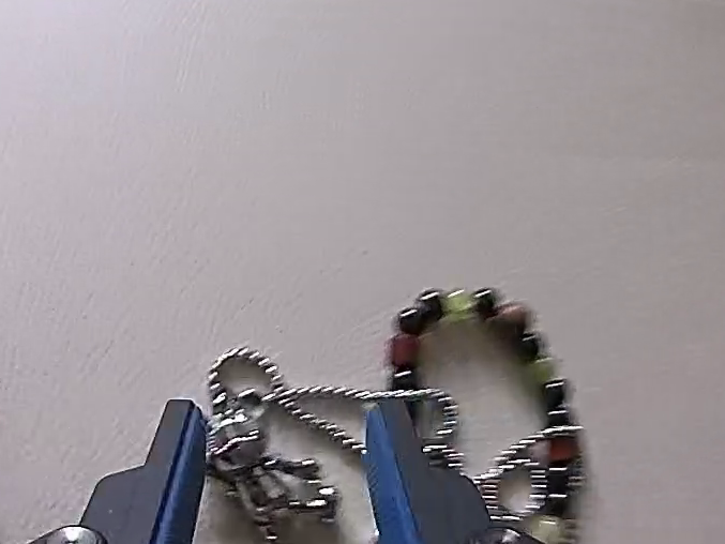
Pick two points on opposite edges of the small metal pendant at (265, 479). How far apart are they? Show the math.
Real size ≈ 1.8 cm
Endpoints: (232, 501), (300, 458)
Size in pixels = sqrt((300 - 232)^2 + (501 - 458)^2) = 80 px
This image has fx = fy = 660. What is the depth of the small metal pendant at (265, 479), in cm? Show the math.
Distance from the camera = focal length * real size / size in pixels = 660 * 1.8 / 80 = 14.8 cm
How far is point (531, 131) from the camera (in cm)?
18.8
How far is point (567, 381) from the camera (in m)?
0.159
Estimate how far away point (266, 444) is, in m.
0.144
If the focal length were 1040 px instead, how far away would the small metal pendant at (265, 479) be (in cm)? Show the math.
Distance from the camera = focal length * real size / size in pixels = 1040 * 1.8 / 80 = 23.4 cm
